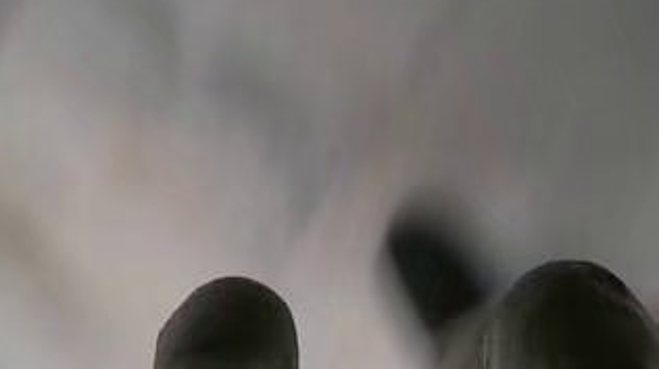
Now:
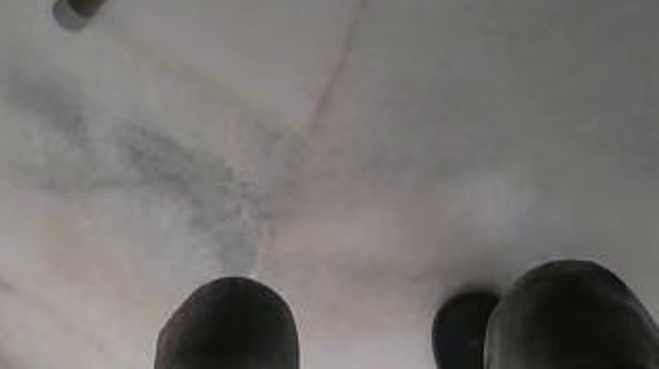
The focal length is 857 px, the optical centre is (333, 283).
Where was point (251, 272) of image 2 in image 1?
[317, 211]
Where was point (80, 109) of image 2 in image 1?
[175, 19]
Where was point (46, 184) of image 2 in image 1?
[126, 88]
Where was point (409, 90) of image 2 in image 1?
[508, 58]
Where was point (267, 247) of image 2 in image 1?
[339, 189]
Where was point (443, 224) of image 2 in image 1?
[517, 195]
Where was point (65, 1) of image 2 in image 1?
out of view
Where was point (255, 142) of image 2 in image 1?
[346, 83]
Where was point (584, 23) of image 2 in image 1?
out of view
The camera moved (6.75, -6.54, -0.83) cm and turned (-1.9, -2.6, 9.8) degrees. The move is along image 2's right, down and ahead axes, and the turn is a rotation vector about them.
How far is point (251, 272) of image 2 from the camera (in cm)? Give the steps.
In image 1: (317, 211)
Lens distortion: small
With the camera's turn undone = (317, 211) rotated by (1.9, 2.6, -9.8) degrees = (341, 183)
Parallax in x = 341 - 251 = 90 px
Pixels from centre = 341 - 333 = 8 px
Depth = (focal length * move right - pixels from centre * move ahead) / parallax = (857 * 6.75 - 8 * (-0.83)) / 90 = (5784.75 - (-6.64)) / 90 = 5791.39 / 90 = 64.3 cm
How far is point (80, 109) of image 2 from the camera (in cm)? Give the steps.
In image 1: (175, 19)
Lens distortion: small
With the camera's turn undone = (175, 19) rotated by (1.9, 2.6, -9.8) degrees = (168, 18)
Parallax in y = 18 - 109 = -91 px
Pixels from centre = 18 - 283 = -265 px
Depth = (focal length * move down - pixels from centre * move ahead) / parallax = (857 * (-6.54) - (-265) * (-0.83)) / (-91) = (-5604.78 - 219.95) / (-91) = -5824.73 / (-91) = 64.0 cm
